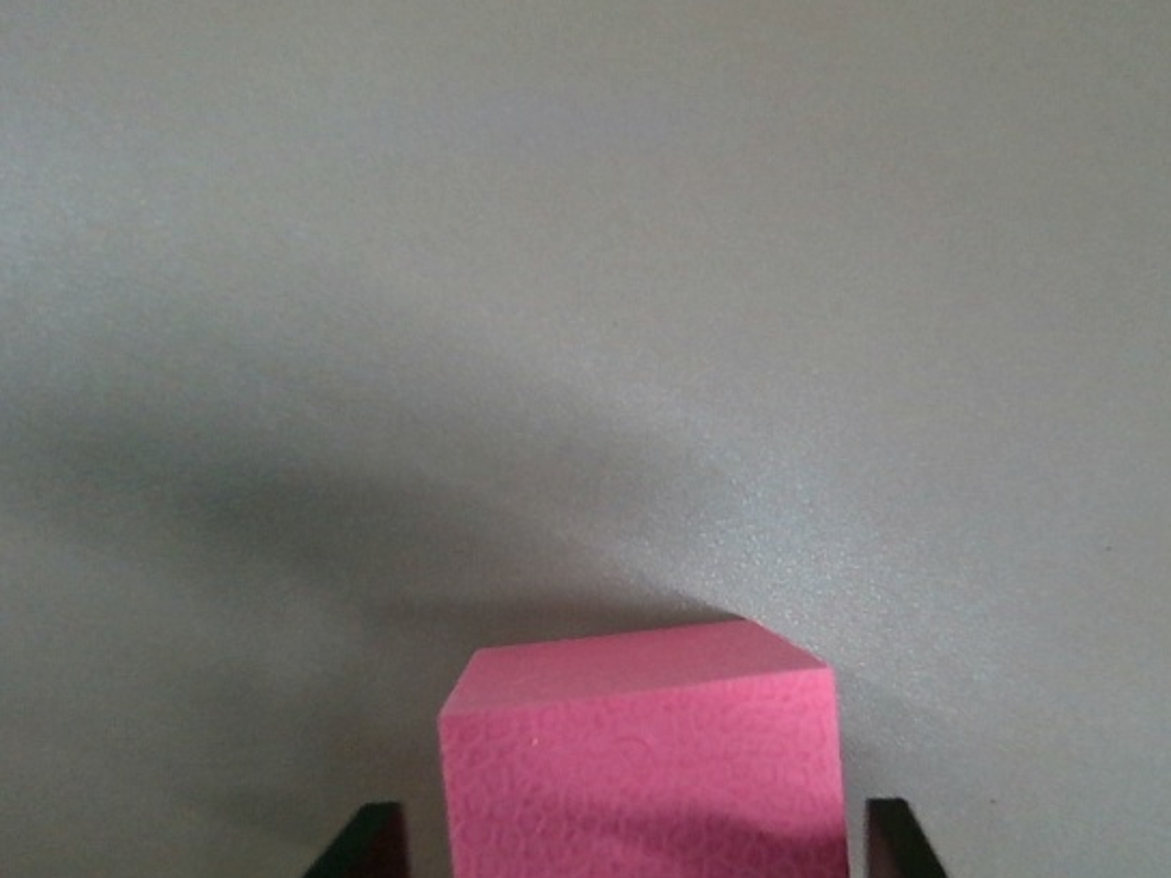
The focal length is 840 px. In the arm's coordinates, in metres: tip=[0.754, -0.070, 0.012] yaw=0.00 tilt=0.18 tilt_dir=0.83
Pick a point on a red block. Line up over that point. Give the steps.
Red block: at (649, 812)
Where the gripper would land: (639, 816)
Error right in the image ≈ -0.002 m
Error up in the image ≈ 0.015 m
Image right, in the arm's axes = (cos(yaw), sin(yaw)) = (cos(0.00), sin(0.00)) = (1.000, 0.000)
Image up, in the arm's axes = (-sin(yaw), cos(yaw)) = (0.000, 1.000)
Move = error right × image right + error up × image up = -0.002 × (1.000, 0.000) + 0.015 × (0.000, 1.000) = (-0.002, 0.015) m
New position = tip + move = (0.754, -0.070) + (-0.002, 0.015) = (0.752, -0.055) m
Length of the move = √((-0.002)² + 0.015²) = 0.015 m
Lined up already (within 0.02 m)? 0.015 < 0.02, so yes
